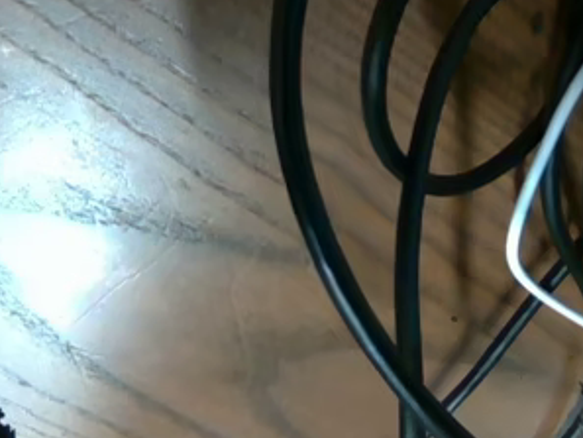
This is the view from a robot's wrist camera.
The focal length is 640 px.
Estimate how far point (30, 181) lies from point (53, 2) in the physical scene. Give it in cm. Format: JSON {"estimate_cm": 4.7}
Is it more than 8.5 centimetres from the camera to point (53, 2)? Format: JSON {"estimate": true}
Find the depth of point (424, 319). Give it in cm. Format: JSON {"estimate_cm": 19.6}
